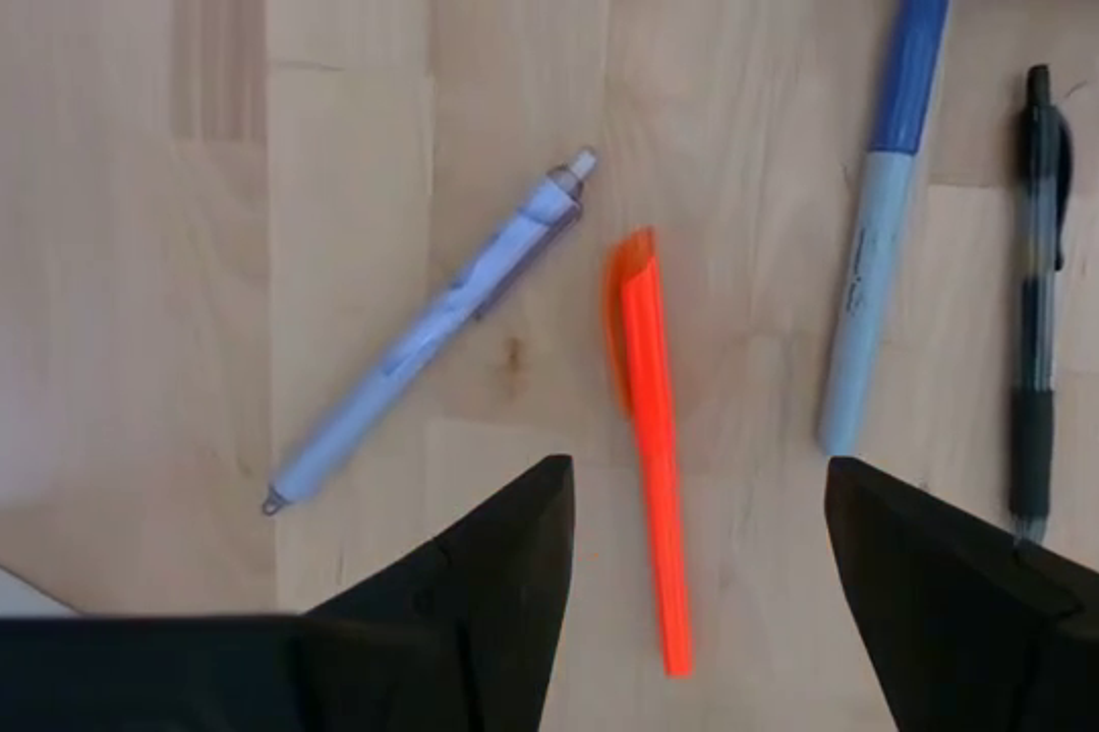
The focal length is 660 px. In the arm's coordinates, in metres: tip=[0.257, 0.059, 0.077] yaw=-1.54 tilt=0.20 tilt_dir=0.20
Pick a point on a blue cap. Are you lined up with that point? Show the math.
Blue cap: pixel (910, 82)
Going straight down, the gripper lands at: (679, 383)
Offset right in the picture ≈ 0.061 m
Offset up in the picture ≈ 0.084 m
Picture right, in the arm's axes = (cos(yaw), sin(yaw)) = (cos(-1.54), sin(-1.54)) = (0.031, -1.000)
Picture up, in the arm's axes = (-sin(yaw), cos(yaw)) = (1.000, 0.031)
Move = offset right × picture right + offset up × picture up = 0.061 × (0.031, -1.000) + 0.084 × (1.000, 0.031) = (0.086, -0.058) m
Target = tip + move = (0.257, 0.059) + (0.086, -0.058) = (0.343, 0.001) m
Distance to move = √(0.086² + (-0.058)²) = 0.104 m
Lined up (within 0.02 m)? 0.104 ≥ 0.02, so no
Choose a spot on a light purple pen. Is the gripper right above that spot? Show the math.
Light purple pen: pixel (430, 336)
Going straight down, the gripper lands at: (679, 383)
Offset right in the picture ≈ -0.072 m
Offset up in the picture ≈ 0.014 m
Picture right, in the arm's axes = (cos(yaw), sin(yaw)) = (cos(-1.54), sin(-1.54)) = (0.031, -1.000)
Picture up, in the arm's axes = (-sin(yaw), cos(yaw)) = (1.000, 0.031)
Move = offset right × picture right + offset up × picture up = -0.072 × (0.031, -1.000) + 0.014 × (1.000, 0.031) = (0.012, 0.072) m
Target = tip + move = (0.257, 0.059) + (0.012, 0.072) = (0.269, 0.131) m
Distance to move = √(0.012² + 0.072²) = 0.073 m
Lined up (within 0.02 m)? 0.073 ≥ 0.02, so no
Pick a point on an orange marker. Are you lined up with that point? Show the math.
Orange marker: pixel (650, 468)
Going straight down, the gripper lands at: (679, 383)
Offset right in the picture ≈ -0.008 m
Offset up in the picture ≈ -0.026 m
Picture right, in the arm's axes = (cos(yaw), sin(yaw)) = (cos(-1.54), sin(-1.54)) = (0.031, -1.000)
Picture up, in the arm's axes = (-sin(yaw), cos(yaw)) = (1.000, 0.031)
Move = offset right × picture right + offset up × picture up = -0.008 × (0.031, -1.000) + (-0.026) × (1.000, 0.031) = (-0.026, 0.007) m
Target = tip + move = (0.257, 0.059) + (-0.026, 0.007) = (0.231, 0.066) m
Distance to move = √((-0.026)² + 0.007²) = 0.027 m
Lined up (within 0.02 m)? 0.027 ≥ 0.02, so no
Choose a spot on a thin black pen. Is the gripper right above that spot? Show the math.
Thin black pen: pixel (1032, 287)
Going straight down, the gripper lands at: (679, 383)
Offset right in the picture ≈ 0.102 m
Offset up in the picture ≈ 0.030 m
Picture right, in the arm's axes = (cos(yaw), sin(yaw)) = (cos(-1.54), sin(-1.54)) = (0.031, -1.000)
Picture up, in the arm's axes = (-sin(yaw), cos(yaw)) = (1.000, 0.031)
Move = offset right × picture right + offset up × picture up = 0.102 × (0.031, -1.000) + 0.030 × (1.000, 0.031) = (0.033, -0.101) m
Target = tip + move = (0.257, 0.059) + (0.033, -0.101) = (0.290, -0.042) m
Distance to move = √(0.033² + (-0.101)²) = 0.106 m
Lined up (within 0.02 m)? 0.106 ≥ 0.02, so no
